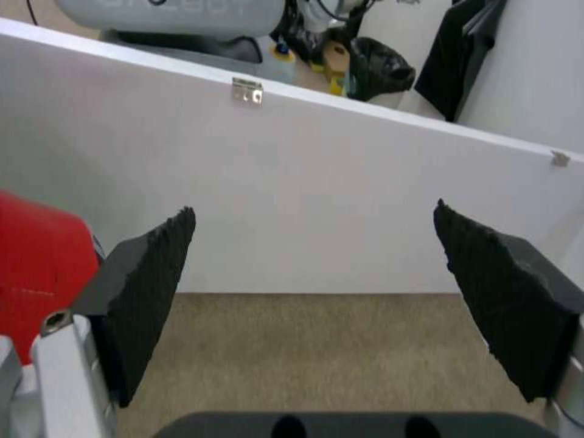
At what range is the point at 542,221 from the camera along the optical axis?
801mm

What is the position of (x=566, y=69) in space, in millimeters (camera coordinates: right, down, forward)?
(742, -303, 810)

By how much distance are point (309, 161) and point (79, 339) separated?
485 millimetres

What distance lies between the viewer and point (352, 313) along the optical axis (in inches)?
32.12

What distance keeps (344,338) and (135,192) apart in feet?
1.792

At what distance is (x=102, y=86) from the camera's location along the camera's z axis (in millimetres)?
398

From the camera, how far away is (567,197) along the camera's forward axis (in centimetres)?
75.6

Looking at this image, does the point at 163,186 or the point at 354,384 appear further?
the point at 354,384

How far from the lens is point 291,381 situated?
672 mm

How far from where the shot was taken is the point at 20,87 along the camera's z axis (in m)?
0.381

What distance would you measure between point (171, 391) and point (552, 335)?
65.4 cm

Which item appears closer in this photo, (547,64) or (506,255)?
(506,255)

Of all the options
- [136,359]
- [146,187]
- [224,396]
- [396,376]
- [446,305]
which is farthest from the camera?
[446,305]

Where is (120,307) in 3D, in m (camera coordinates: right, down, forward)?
(-0.044, 0.017, 0.075)

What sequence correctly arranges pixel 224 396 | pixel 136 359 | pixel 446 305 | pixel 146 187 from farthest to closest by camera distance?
1. pixel 446 305
2. pixel 224 396
3. pixel 146 187
4. pixel 136 359

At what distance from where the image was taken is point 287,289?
2.485ft

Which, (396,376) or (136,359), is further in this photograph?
(396,376)

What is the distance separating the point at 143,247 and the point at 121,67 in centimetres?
38.2

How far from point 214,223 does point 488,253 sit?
0.533m

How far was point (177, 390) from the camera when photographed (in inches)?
23.63

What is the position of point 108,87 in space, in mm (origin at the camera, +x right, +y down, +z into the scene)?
(-250, -133, 400)

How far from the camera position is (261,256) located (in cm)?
66.6

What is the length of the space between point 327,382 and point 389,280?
28.1 cm
